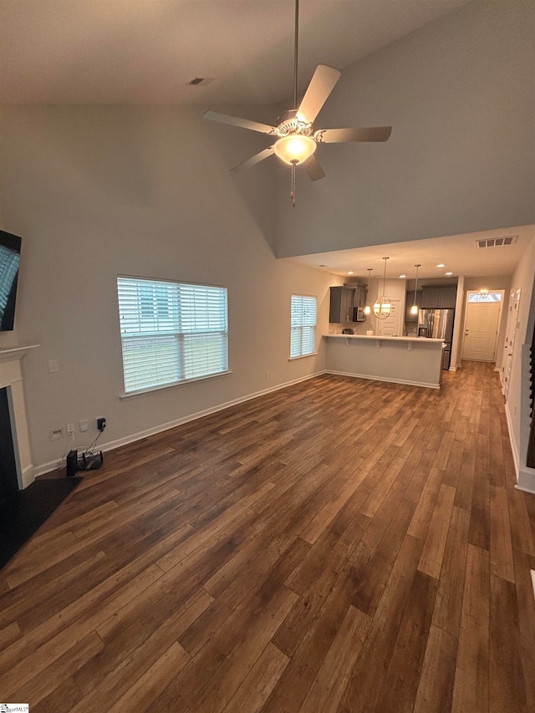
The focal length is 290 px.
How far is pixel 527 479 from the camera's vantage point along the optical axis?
2.67 metres

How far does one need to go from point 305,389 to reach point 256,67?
16.5 ft

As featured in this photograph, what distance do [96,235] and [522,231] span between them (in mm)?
4939

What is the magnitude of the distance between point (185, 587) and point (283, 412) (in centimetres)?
308

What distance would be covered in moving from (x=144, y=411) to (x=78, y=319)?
4.46 feet

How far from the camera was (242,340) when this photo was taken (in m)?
5.00

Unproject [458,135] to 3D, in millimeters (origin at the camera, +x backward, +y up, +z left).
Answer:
(-3525, 2717, -2351)

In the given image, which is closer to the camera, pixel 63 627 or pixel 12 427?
pixel 63 627

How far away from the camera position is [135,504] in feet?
8.02

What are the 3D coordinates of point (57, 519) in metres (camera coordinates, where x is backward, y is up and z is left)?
(-2.25, -1.28, 1.65)

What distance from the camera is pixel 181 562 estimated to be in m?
1.88

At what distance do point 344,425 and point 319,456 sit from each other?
3.45ft

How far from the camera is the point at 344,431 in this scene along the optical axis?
3906mm

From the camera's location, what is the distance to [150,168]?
135 inches

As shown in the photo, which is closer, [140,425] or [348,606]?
[348,606]

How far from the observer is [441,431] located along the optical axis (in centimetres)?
393

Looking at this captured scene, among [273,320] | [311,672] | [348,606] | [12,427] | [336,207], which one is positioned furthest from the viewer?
[273,320]

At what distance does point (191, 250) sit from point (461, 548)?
4206 mm

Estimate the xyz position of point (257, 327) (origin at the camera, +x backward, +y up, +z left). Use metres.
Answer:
(-5.30, 0.54, 0.18)

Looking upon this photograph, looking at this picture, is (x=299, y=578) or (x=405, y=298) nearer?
(x=299, y=578)

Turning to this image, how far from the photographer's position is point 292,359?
636cm

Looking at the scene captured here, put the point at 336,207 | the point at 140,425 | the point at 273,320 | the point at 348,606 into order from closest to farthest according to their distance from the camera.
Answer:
1. the point at 348,606
2. the point at 140,425
3. the point at 336,207
4. the point at 273,320

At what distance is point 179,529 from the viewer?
2.16 meters
